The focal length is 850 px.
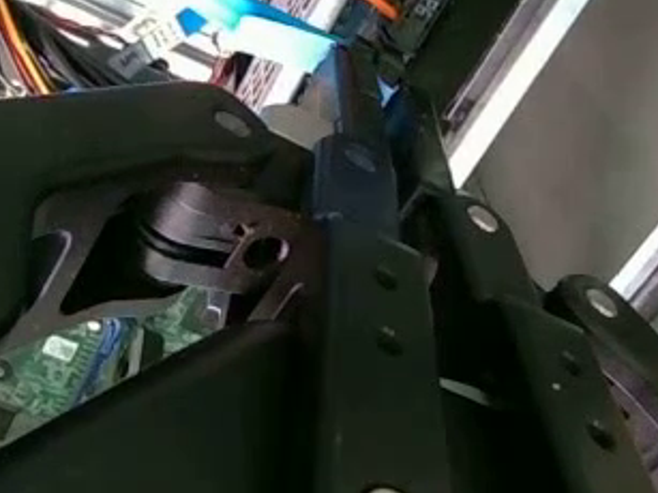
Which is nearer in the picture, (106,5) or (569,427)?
(569,427)

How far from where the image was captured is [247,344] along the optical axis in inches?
3.45

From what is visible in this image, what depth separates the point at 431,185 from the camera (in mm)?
128

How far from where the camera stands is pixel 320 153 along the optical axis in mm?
117

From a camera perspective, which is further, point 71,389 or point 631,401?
point 71,389

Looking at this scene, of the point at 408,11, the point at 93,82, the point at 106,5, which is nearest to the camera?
the point at 408,11

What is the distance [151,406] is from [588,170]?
0.19 metres

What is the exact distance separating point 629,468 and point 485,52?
0.324 ft

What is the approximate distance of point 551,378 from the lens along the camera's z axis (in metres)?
0.09

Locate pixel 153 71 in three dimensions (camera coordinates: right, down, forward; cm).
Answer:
(-5.7, -5.7, 26.9)

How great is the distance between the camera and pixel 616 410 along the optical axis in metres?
0.09

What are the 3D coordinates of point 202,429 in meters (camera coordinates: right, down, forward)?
(-0.011, 0.016, 0.076)

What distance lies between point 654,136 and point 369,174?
12.3 cm

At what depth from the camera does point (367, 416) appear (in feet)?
0.24

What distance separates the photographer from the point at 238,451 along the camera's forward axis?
76 millimetres

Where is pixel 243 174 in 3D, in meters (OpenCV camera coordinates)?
(-0.011, -0.009, 0.108)

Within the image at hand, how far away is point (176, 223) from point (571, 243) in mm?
154

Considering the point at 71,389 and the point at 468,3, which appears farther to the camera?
the point at 71,389

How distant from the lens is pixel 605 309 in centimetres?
12.0

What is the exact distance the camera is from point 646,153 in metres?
0.21

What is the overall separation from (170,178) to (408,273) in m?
0.03

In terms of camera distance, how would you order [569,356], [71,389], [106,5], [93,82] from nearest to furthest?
1. [569,356]
2. [93,82]
3. [106,5]
4. [71,389]
